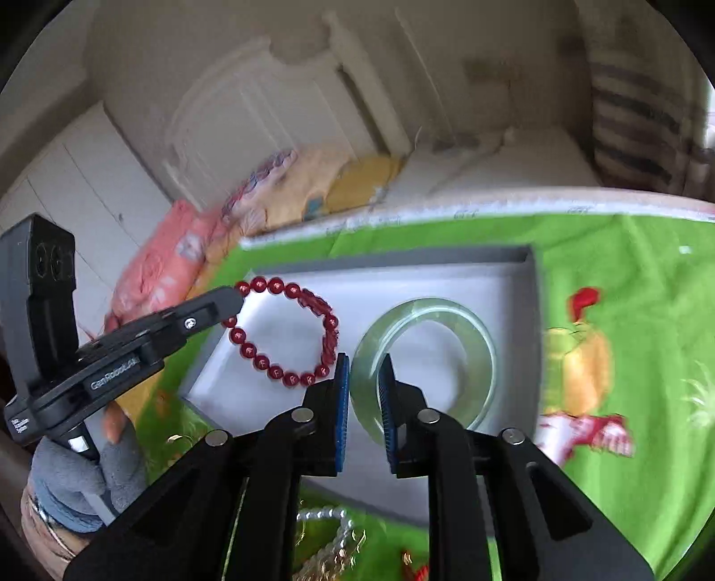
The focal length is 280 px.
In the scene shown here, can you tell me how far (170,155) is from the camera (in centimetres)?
131.2

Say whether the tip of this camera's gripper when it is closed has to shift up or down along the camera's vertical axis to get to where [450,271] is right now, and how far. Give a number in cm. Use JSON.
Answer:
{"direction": "up", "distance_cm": 5.6}

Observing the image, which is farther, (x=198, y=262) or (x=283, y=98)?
(x=198, y=262)

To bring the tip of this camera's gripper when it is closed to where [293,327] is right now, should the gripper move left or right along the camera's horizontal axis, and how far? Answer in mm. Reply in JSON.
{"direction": "left", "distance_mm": 64}

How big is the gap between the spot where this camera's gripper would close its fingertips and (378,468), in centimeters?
6.6

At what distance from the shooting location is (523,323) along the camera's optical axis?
15.7 centimetres

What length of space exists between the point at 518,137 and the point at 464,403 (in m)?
0.767

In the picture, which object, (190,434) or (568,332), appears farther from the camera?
(190,434)

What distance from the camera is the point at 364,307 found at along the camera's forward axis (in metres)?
0.233

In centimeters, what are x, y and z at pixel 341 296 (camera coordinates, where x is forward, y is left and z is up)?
(25.4, 1.7, -0.1)

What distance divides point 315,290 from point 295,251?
4.45 inches

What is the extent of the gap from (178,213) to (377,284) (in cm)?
119.7

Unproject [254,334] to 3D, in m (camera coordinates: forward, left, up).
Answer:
(0.278, 0.112, -0.041)

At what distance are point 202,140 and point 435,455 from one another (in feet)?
5.255

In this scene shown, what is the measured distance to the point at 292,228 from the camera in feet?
1.367

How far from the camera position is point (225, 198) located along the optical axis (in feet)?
4.789

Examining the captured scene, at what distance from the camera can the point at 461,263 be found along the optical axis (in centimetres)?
20.6

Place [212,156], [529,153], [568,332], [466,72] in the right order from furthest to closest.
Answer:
[212,156], [466,72], [529,153], [568,332]

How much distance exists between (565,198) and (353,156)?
89.8cm

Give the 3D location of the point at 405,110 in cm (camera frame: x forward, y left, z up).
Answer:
(76.2, -15.3, 61.9)

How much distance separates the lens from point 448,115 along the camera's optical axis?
72.2 cm

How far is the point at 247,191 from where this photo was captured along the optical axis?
0.835 metres

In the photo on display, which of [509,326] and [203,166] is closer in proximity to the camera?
[509,326]

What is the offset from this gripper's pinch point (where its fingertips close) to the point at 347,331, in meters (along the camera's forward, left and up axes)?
(0.096, 0.011, 0.007)

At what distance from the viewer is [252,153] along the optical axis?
1105mm

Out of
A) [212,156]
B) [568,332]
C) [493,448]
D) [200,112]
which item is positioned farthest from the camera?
[212,156]

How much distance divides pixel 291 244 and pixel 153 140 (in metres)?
1.864
